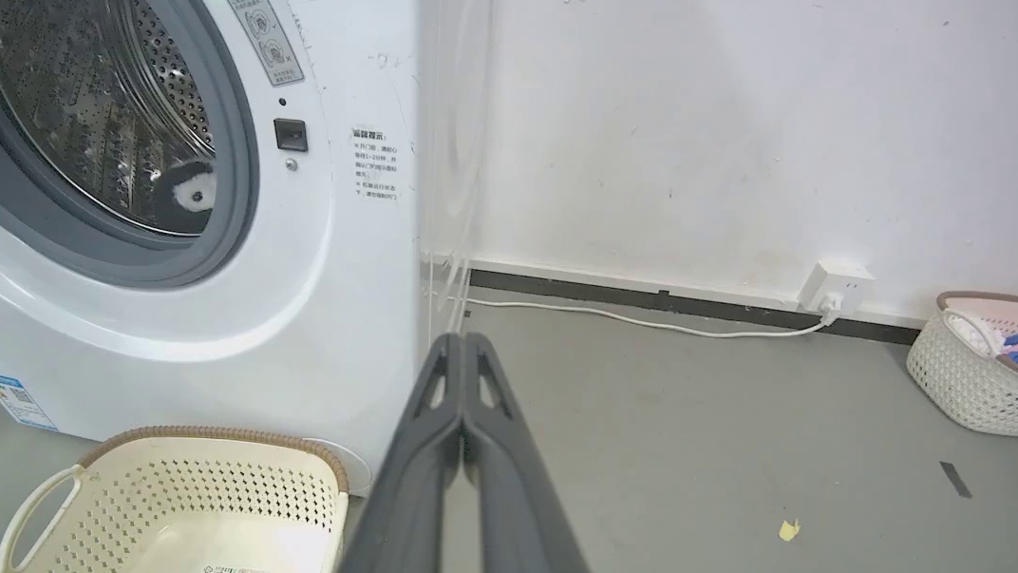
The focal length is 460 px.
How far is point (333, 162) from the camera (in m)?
0.34
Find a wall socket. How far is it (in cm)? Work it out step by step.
Position in the image: (838, 277)
Edges: (806, 283), (866, 294)
Span in pixels = √((866 - 806)² + (294 - 283)²) = 61 px
Physical span ≈ 12.2 cm
Distance from the camera = focal length × physical span / span in pixels = 460 × 12.2 / 61 = 92.0 cm
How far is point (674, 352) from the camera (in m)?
0.91
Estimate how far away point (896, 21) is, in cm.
63.8
